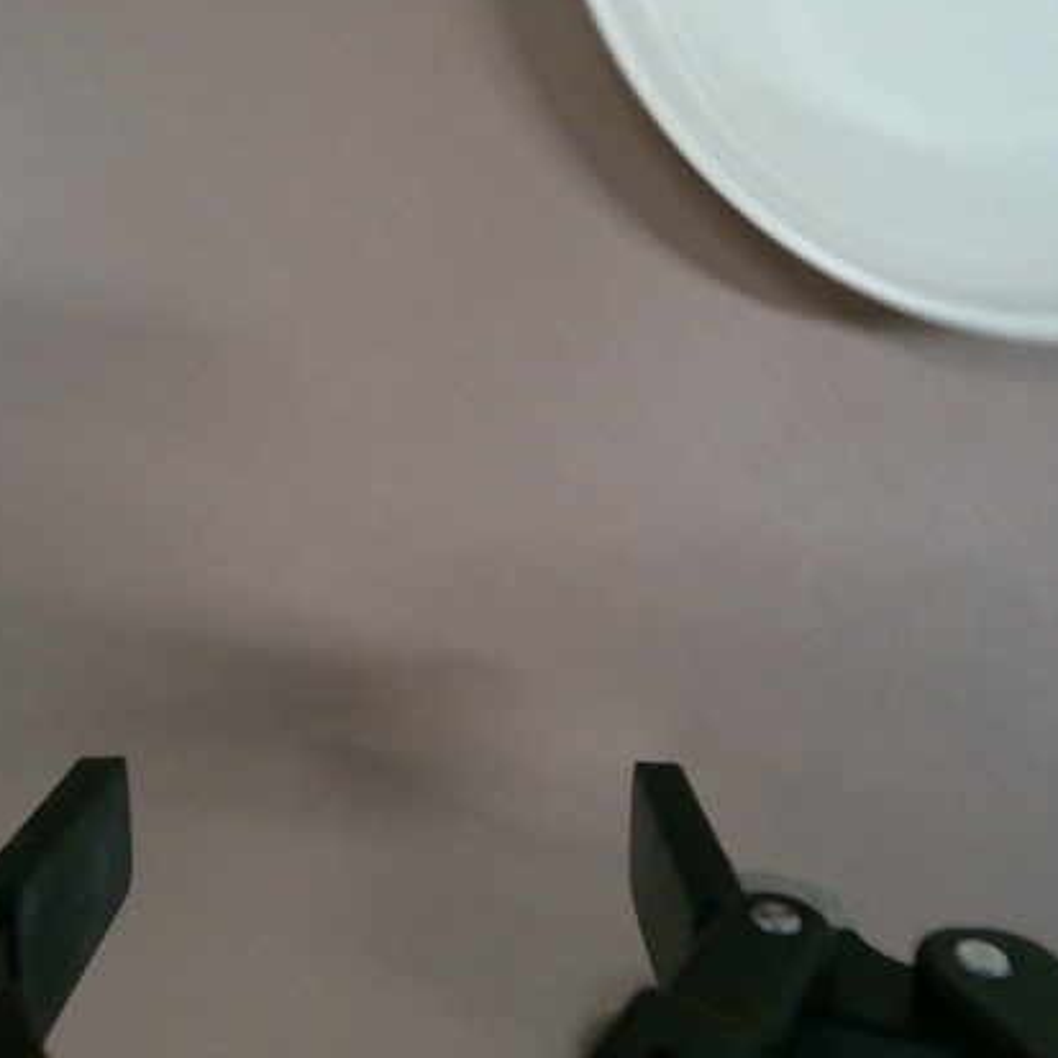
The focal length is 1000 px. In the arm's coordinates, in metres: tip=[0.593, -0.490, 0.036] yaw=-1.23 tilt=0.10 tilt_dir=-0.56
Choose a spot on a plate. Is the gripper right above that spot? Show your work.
Plate: pixel (949, 52)
Spot straight below the gripper: (376, 747)
Gap right in the picture ≈ 0.122 m
Gap up in the picture ≈ 0.141 m
Picture right, in the arm's axes = (cos(yaw), sin(yaw)) = (cos(-1.23), sin(-1.23)) = (0.334, -0.942)
Picture up, in the arm's axes = (-sin(yaw), cos(yaw)) = (0.942, 0.334)
Move = gap right · picture right + gap up · picture up = 0.122 · (0.334, -0.942) + 0.141 · (0.942, 0.334) = (0.174, -0.068) m
New position = tip + move = (0.593, -0.490) + (0.174, -0.068) = (0.767, -0.558) m
Length of the move = √(0.174² + (-0.068)²) = 0.187 m
Lined up (within 0.02 m)? 0.187 ≥ 0.02, so no
